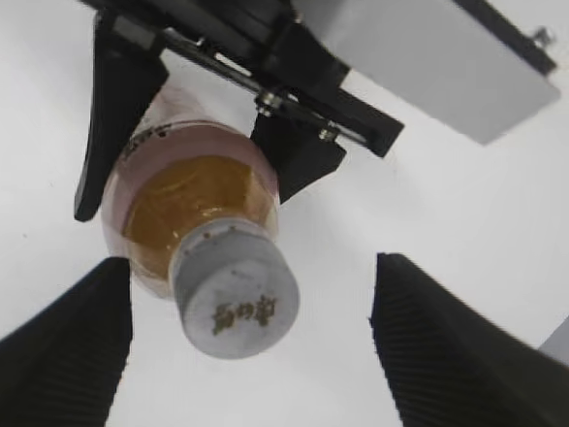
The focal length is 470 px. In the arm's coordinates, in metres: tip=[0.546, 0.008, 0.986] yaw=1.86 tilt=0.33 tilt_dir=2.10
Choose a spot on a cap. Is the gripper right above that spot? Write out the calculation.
Cap: at (234, 284)
Where the gripper would land: (256, 294)
Gap right in the picture: about -0.009 m
Gap up in the picture: about 0.011 m
Picture right, in the arm's axes = (cos(yaw), sin(yaw)) = (cos(1.86), sin(1.86)) = (-0.285, 0.958)
Picture up, in the arm's axes = (-sin(yaw), cos(yaw)) = (-0.958, -0.285)
Move = gap right * picture right + gap up * picture up = -0.009 * (-0.285, 0.958) + 0.011 * (-0.958, -0.285) = (-0.008, -0.012) m
Goal = tip + move = (0.546, 0.008) + (-0.008, -0.012) = (0.538, -0.004) m
Length of the move = sqrt((-0.008)^2 + (-0.012)^2) = 0.014 m
Lined up (within 0.02 m)? 0.014 < 0.02, so yes
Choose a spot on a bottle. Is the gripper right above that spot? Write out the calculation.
Bottle: at (191, 201)
Where the gripper would land: (256, 294)
Gap right in the picture: about -0.011 m
Gap up in the picture: about 0.018 m
Picture right, in the arm's axes = (cos(yaw), sin(yaw)) = (cos(1.86), sin(1.86)) = (-0.285, 0.958)
Picture up, in the arm's axes = (-sin(yaw), cos(yaw)) = (-0.958, -0.285)
Move = gap right * picture right + gap up * picture up = -0.011 * (-0.285, 0.958) + 0.018 * (-0.958, -0.285) = (-0.014, -0.016) m
Goal = tip + move = (0.546, 0.008) + (-0.014, -0.016) = (0.532, -0.008) m
Length of the move = sqrt((-0.014)^2 + (-0.016)^2) = 0.021 m
Lined up (within 0.02 m)? 0.021 >= 0.02, so no
